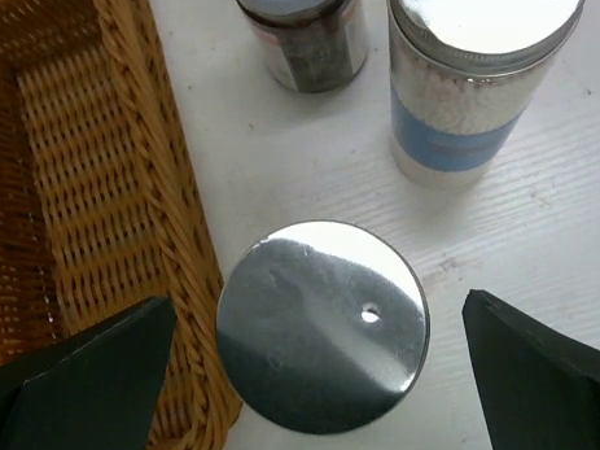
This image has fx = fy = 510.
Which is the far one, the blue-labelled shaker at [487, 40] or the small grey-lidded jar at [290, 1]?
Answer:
My answer is the small grey-lidded jar.
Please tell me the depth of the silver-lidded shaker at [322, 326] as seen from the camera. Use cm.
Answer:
That's 13.0 cm.
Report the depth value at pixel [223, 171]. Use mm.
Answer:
About 310 mm from the camera.
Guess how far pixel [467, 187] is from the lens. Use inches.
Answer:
I'd estimate 11.0 in.
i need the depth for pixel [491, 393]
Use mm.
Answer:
Approximately 120 mm.
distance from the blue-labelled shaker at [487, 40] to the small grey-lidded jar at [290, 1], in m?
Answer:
The distance is about 0.106 m.
